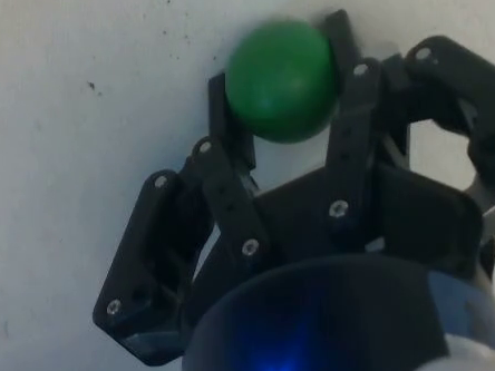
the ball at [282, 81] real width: 39 mm.
